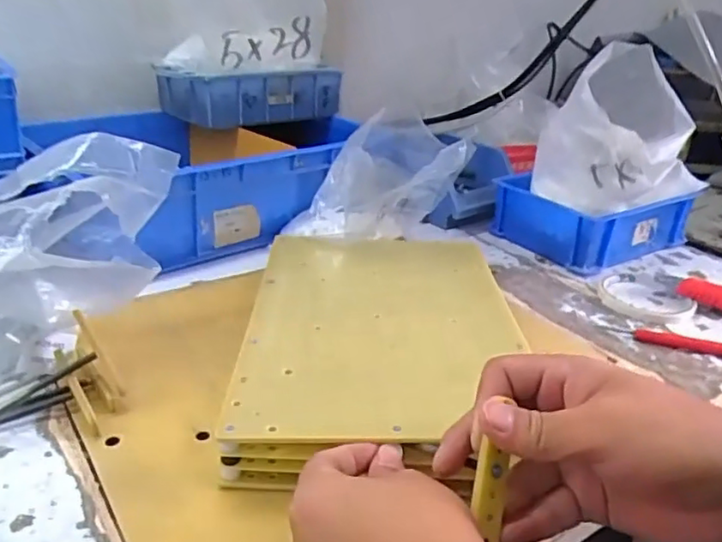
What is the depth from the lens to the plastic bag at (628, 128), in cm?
65.8
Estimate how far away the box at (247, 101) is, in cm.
74.7
